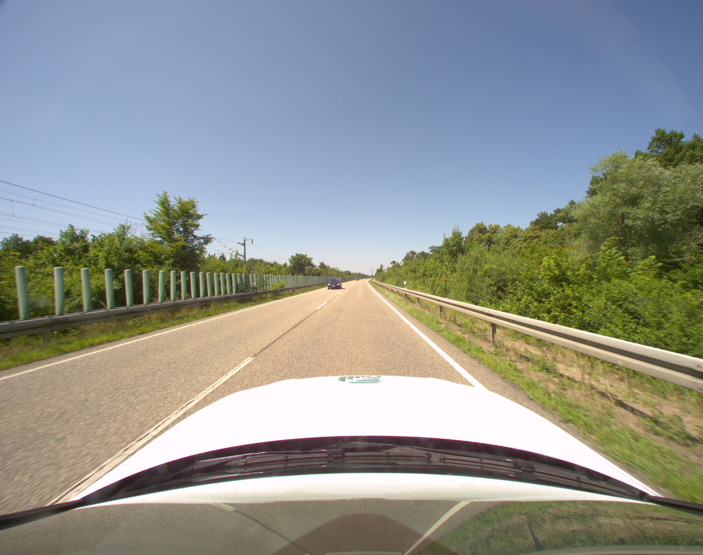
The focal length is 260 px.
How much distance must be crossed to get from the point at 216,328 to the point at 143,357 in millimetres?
3060

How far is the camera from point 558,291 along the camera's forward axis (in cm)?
852

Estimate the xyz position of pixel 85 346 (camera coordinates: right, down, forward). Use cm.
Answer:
(-636, 163, 617)

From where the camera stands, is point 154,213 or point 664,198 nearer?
point 664,198

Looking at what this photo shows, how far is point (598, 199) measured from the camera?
1354 centimetres

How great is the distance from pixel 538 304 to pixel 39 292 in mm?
19402

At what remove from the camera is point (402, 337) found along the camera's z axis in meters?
6.63

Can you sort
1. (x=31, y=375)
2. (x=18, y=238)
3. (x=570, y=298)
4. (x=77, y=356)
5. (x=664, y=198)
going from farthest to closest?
1. (x=18, y=238)
2. (x=664, y=198)
3. (x=570, y=298)
4. (x=77, y=356)
5. (x=31, y=375)

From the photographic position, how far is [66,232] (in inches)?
564

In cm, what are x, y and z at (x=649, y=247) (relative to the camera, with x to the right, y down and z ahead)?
(1426, -139, 1278)

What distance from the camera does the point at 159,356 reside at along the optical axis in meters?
5.25

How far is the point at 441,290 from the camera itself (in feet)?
62.4

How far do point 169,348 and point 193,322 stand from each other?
13.2 ft

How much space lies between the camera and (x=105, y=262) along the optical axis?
11608 mm

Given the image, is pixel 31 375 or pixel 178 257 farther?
pixel 178 257

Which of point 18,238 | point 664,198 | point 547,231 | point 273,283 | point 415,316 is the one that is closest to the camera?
point 415,316

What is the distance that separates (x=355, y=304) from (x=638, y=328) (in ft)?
37.9

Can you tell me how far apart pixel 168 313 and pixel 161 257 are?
21.4ft

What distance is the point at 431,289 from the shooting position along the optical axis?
2044cm

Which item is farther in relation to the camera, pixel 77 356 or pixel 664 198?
pixel 664 198

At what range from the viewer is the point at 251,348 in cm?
582

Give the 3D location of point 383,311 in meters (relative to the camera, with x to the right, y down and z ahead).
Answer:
(1.23, 1.58, 11.82)

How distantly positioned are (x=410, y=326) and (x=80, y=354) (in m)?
7.95
